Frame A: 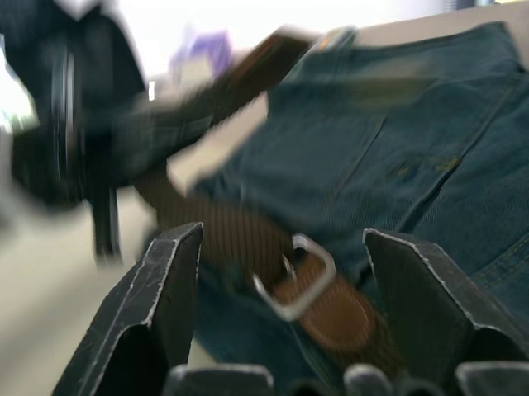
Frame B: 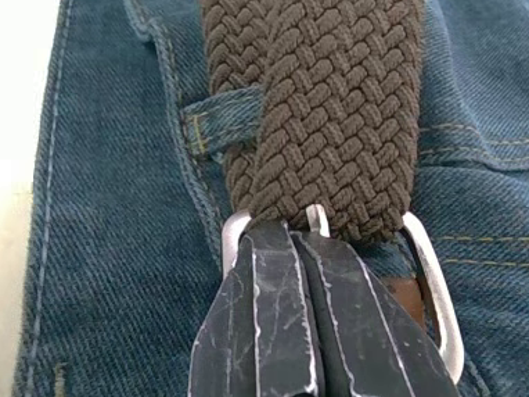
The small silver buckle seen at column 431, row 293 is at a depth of 9.5 centimeters.
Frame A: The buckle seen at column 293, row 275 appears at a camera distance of 17.3 centimeters.
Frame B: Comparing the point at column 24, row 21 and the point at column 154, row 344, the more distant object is the point at column 24, row 21.
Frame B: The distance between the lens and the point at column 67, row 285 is 10.0 centimeters.
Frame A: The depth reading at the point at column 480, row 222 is 18.5 centimeters.
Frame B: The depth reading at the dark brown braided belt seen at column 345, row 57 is 9.9 centimeters.
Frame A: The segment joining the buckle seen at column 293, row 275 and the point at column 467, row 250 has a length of 9.6 centimeters.
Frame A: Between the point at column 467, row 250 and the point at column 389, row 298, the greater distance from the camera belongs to the point at column 467, row 250.
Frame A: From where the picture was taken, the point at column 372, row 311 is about 14.7 centimeters away.
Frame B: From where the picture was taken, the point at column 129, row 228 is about 10.8 centimeters away.
